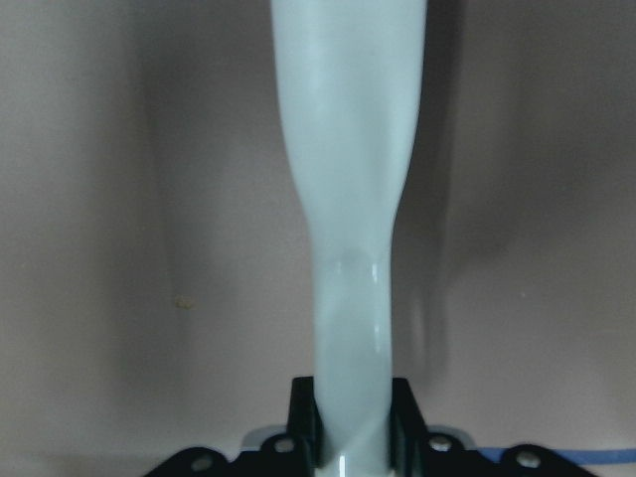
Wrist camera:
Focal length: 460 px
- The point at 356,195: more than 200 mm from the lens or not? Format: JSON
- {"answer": false}
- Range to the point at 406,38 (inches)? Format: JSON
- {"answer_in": 5.1}
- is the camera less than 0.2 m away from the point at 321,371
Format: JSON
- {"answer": true}
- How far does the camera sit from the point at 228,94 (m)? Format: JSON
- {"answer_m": 0.174}
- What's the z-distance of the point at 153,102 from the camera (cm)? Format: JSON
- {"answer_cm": 17.5}
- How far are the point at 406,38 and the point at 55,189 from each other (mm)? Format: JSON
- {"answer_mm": 150}
